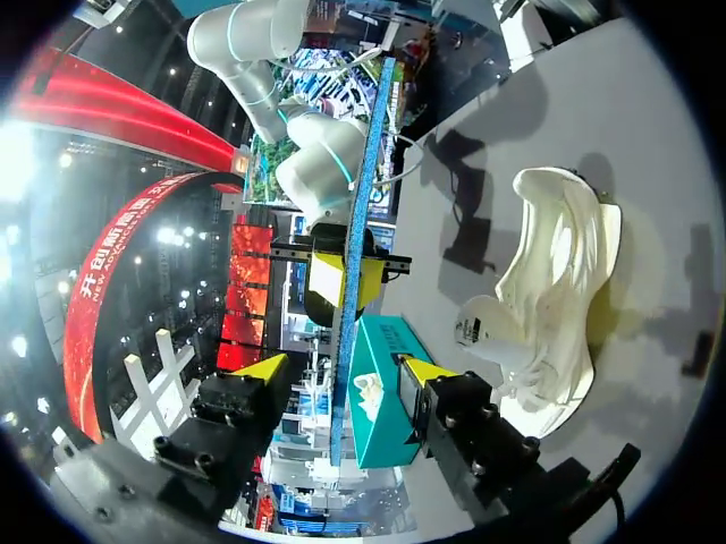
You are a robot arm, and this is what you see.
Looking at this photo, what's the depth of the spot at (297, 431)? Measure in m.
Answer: 4.762 m from the camera.
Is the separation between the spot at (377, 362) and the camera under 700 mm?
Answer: yes
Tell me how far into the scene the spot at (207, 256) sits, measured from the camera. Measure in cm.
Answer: It's 580.7 cm away.
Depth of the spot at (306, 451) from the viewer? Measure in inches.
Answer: That's 172.7 in.
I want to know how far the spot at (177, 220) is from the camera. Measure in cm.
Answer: Roughly 428.3 cm from the viewpoint.
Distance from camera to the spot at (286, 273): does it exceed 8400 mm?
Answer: no
